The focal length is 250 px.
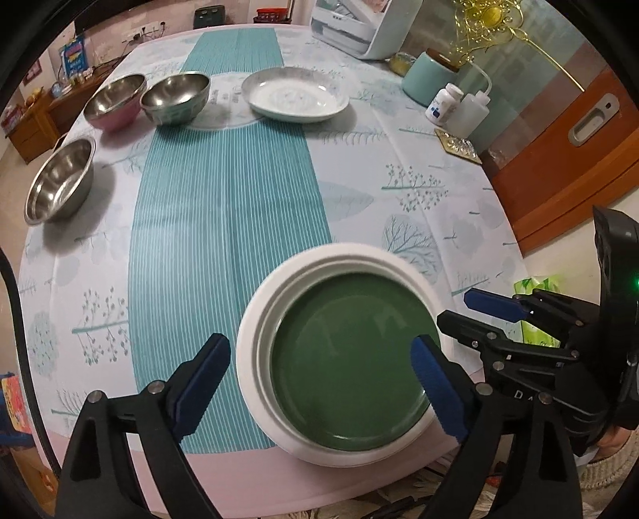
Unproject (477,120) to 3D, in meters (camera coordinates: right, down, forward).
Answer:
(0.343, -0.323, 0.372)

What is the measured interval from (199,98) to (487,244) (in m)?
0.488

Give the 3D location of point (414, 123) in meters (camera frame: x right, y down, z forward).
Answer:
(0.191, -0.293, 0.397)

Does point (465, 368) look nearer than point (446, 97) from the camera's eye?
Yes

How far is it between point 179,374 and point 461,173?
0.492 meters

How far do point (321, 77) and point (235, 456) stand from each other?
0.565m

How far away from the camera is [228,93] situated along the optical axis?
32.2 cm

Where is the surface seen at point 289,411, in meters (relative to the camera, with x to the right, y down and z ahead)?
(-0.026, 0.125, 0.192)

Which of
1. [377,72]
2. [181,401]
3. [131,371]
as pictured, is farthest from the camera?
[377,72]

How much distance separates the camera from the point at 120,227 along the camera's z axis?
0.217m

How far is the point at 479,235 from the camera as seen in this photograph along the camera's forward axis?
333 mm

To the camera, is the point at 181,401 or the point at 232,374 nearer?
the point at 181,401

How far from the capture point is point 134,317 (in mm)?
194

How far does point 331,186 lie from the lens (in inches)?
11.56

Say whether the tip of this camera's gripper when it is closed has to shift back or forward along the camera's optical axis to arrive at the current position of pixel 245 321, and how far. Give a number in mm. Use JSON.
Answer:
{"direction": "forward", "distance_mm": 72}

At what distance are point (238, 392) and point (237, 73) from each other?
53.1 cm

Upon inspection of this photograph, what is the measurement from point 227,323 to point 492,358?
21.4cm

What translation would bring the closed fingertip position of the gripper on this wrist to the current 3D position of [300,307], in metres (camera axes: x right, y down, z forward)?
(-0.016, -0.001, 0.093)

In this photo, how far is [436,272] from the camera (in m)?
0.287

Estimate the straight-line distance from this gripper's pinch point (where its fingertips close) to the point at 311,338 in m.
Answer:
0.093

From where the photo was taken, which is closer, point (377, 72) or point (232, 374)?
point (232, 374)

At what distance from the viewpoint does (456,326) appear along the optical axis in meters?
0.149

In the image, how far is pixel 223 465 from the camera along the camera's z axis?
0.168 m

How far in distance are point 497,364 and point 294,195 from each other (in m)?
0.258

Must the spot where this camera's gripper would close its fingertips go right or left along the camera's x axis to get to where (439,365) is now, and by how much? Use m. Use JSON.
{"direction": "right", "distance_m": 0.048}

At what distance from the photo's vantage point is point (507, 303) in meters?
0.149

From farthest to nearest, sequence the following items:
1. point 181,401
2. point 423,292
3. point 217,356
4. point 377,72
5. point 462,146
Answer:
point 377,72, point 462,146, point 423,292, point 217,356, point 181,401
